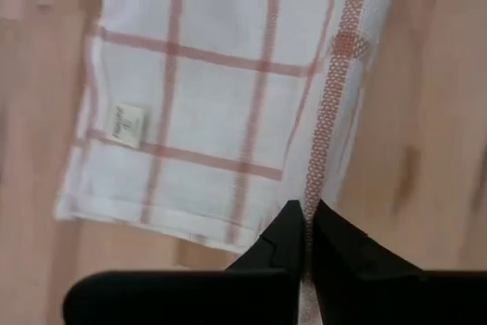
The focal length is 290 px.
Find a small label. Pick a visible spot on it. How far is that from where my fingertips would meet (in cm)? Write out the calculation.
Where the fingertips would meet: pixel (307, 216), depth ≈ 11.0 cm
Small label: pixel (124, 130), depth ≈ 19.5 cm
Forward = object depth - fingertip depth = 19.5 - 11.0 = 8.5 cm
Right of the fingertips ≈ -11.4 cm
Down from the fingertips ≈ -4.2 cm
Straight-line distance = √(forward² + right² + down²) = √(8.5² + (-11.4)² + (-4.2)²) = 14.8 cm
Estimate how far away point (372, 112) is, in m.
0.184
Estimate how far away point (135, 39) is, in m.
0.190
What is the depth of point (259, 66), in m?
0.186
